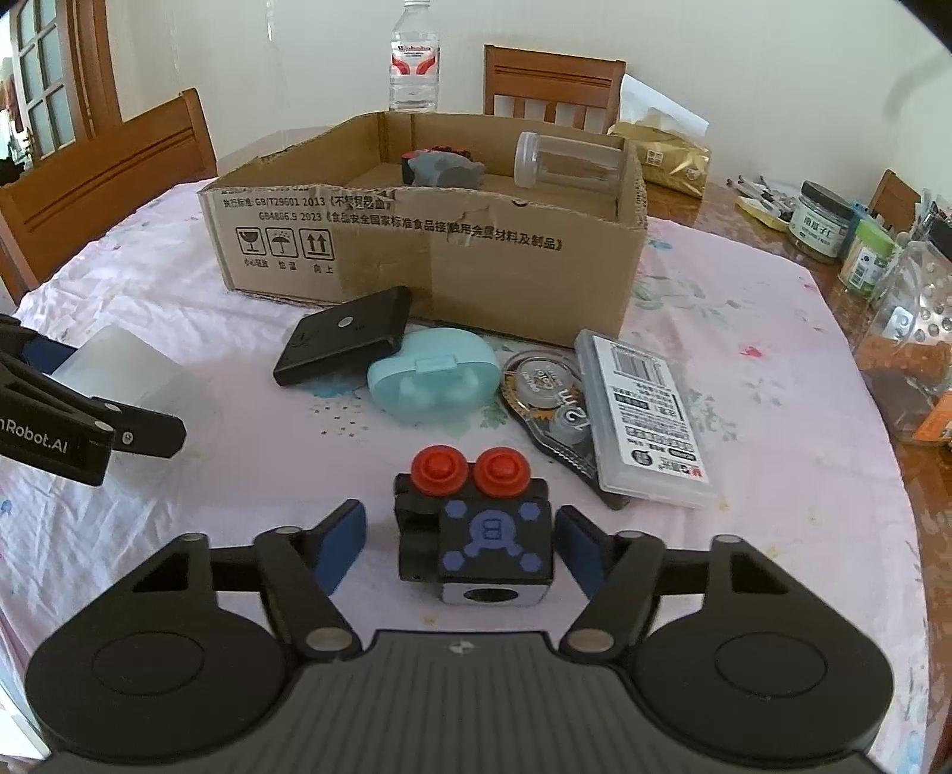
Prompt: For a 39 mm opening, is the light blue oval case narrow enough? Answer yes or no.
Response: no

Prompt: Estimate the camera's range to the light blue oval case. A rough figure will do.
Response: 186 mm

